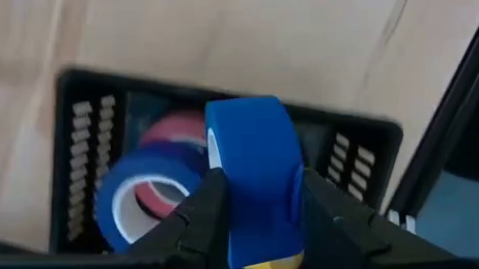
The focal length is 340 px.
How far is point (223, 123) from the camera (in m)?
0.109
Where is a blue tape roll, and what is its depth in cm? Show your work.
Pixel: (253, 146)
Opposite edges: (243, 98), (275, 259)
Span in the image = √((275 - 243)² + (259 - 98)²) = 164 px
Physical span ≈ 5.3 cm
Depth = focal length · physical span / span in the image = 340 · 5.3 / 164 = 11.0 cm
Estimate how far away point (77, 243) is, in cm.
18.3
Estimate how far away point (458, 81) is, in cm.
20.1
